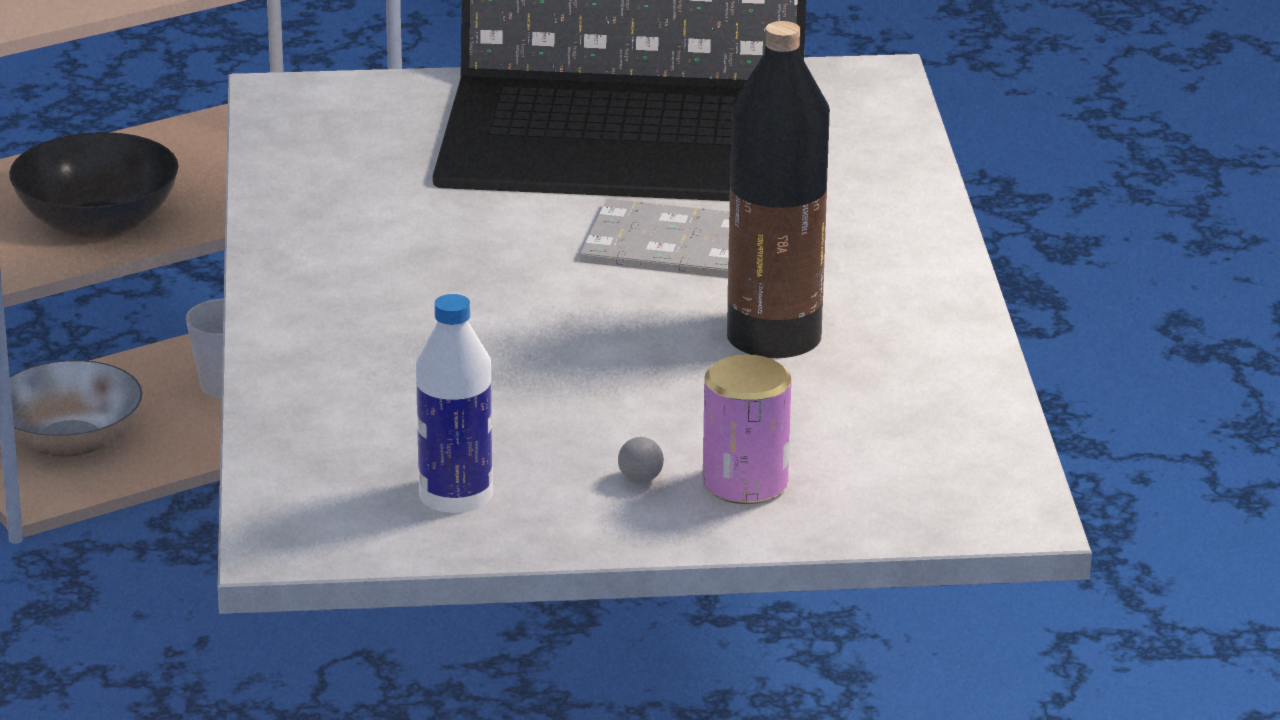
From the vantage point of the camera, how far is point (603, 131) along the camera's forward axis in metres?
3.884

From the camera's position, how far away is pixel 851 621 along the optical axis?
427.2cm

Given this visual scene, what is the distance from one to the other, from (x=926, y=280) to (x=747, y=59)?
43.4cm

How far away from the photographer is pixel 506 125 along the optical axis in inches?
153.23

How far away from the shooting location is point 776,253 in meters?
3.453

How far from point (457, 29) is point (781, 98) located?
228.7 centimetres

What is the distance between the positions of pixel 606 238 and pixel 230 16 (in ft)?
6.866

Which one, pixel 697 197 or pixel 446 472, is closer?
pixel 446 472

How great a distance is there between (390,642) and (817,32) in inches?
66.81

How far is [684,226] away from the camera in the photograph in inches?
146.09

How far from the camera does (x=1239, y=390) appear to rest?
4.727m

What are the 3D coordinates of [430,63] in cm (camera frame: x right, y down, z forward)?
(-30.2, -42.8, 552.7)

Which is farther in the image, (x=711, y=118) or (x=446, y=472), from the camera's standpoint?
(x=711, y=118)

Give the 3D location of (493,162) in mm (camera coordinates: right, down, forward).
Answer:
(-146, -197, 3821)

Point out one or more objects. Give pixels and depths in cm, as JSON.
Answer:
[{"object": "bottle", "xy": [778, 203], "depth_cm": 342.8}, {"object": "ball", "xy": [640, 459], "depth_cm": 329.0}]

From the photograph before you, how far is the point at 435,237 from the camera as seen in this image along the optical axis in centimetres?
370.7

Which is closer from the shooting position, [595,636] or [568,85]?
[568,85]

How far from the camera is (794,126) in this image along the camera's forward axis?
3393 mm
